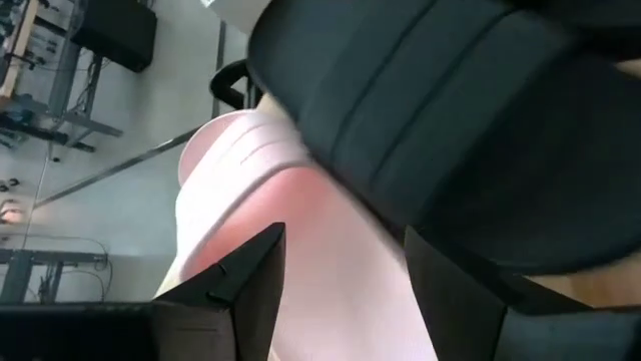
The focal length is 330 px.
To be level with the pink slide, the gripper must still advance 4.8 cm.
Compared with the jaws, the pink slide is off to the left.
